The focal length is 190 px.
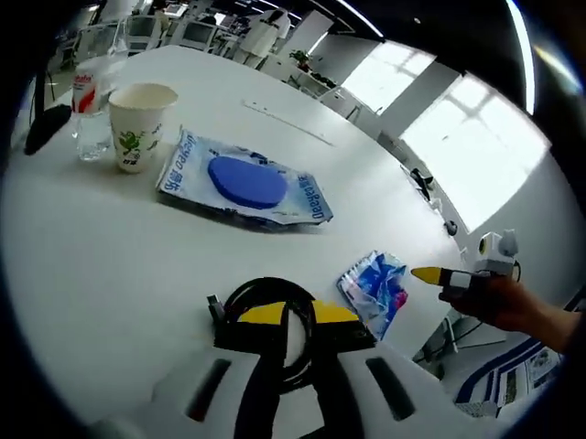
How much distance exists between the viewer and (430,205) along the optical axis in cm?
129.6

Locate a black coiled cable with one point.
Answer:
(267, 294)

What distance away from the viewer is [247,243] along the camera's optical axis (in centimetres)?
18.9

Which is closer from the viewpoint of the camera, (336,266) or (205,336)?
(205,336)

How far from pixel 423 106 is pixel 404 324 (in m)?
3.182

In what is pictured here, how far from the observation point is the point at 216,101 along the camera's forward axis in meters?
0.325

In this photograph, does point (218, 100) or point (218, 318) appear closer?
point (218, 318)

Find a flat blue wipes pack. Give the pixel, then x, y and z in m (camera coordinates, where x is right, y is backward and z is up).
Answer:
(243, 180), at (-0.067, -0.219, 0.045)

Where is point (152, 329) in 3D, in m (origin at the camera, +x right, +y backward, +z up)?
(-0.106, -0.091, -0.080)

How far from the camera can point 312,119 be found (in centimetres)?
60.7

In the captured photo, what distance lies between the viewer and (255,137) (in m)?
0.318

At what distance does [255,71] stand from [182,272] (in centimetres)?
94.4

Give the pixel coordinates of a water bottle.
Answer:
(90, 102)

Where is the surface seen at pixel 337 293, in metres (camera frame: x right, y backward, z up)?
(0.045, -0.217, -0.090)

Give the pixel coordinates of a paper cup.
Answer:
[137,123]

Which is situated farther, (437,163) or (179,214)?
(437,163)

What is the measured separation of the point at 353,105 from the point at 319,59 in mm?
2907

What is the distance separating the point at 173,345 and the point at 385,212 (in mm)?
503

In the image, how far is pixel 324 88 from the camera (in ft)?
9.290

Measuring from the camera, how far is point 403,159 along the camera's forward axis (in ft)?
7.678

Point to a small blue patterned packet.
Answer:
(374,285)

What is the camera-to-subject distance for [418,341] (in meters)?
0.247
